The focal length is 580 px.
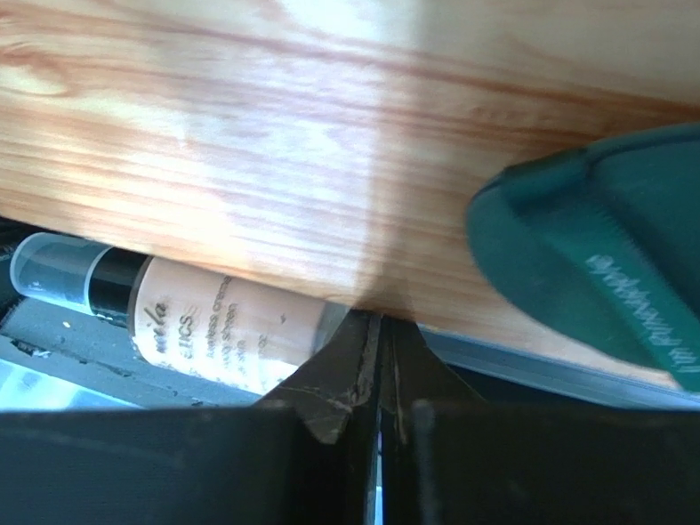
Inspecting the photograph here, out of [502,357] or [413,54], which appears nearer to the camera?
[413,54]

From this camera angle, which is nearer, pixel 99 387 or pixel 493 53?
pixel 493 53

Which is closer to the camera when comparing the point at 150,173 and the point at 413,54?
the point at 413,54

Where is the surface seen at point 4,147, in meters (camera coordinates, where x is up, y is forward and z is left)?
(0.024, 0.123, 0.072)

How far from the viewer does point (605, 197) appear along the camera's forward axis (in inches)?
2.34

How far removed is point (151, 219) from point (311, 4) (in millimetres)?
75

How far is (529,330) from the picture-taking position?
108 millimetres

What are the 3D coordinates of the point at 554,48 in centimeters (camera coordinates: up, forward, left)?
(2.2, 5.8, -2.2)

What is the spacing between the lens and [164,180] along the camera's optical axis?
4.35 inches

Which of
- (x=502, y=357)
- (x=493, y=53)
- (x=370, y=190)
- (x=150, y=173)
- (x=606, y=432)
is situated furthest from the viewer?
(x=502, y=357)

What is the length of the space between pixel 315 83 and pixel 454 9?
0.023 m

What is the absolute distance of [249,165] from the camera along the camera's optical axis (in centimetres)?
9.6

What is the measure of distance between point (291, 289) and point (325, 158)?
1.97 inches

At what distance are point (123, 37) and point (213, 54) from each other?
0.015 metres

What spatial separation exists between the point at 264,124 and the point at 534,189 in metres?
0.043

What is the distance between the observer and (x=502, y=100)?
66 millimetres

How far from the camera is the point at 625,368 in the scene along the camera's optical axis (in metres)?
0.109

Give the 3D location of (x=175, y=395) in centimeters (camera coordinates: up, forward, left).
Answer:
(-5.3, 23.6, 7.0)

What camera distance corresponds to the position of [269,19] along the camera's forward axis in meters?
0.069

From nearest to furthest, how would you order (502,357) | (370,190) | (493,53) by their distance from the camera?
(493,53), (370,190), (502,357)

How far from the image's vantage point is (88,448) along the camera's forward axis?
34mm

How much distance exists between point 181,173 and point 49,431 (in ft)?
0.253

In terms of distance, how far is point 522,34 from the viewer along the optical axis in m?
0.059
